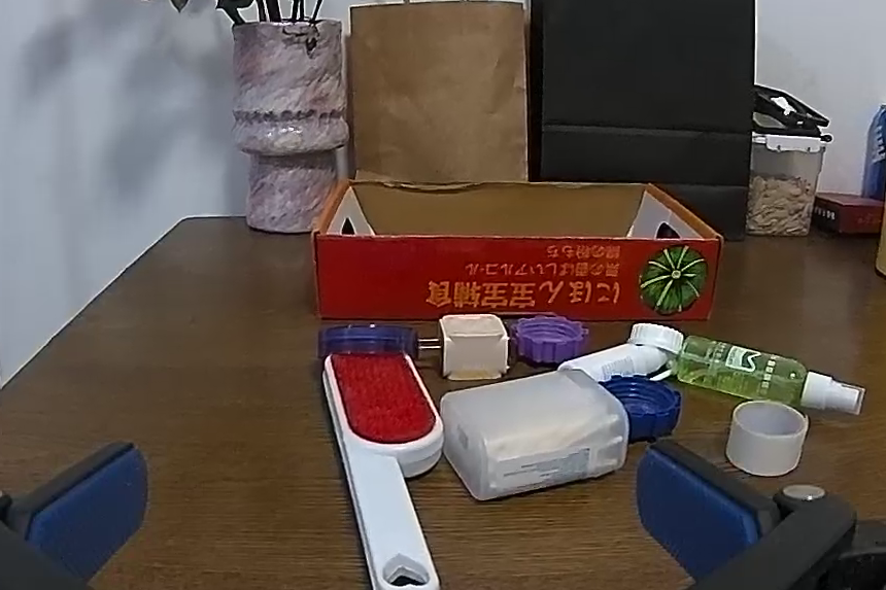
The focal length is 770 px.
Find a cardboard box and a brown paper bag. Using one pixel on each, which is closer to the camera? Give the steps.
Cardboard box: pixel (395, 252), depth ~ 59.4 cm
Brown paper bag: pixel (435, 71), depth ~ 86.9 cm
Depths: 59.4 < 86.9
Answer: cardboard box
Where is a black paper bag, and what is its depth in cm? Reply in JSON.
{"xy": [641, 43], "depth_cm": 80.5}
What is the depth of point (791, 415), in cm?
39.5
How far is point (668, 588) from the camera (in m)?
0.300
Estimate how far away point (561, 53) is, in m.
0.813
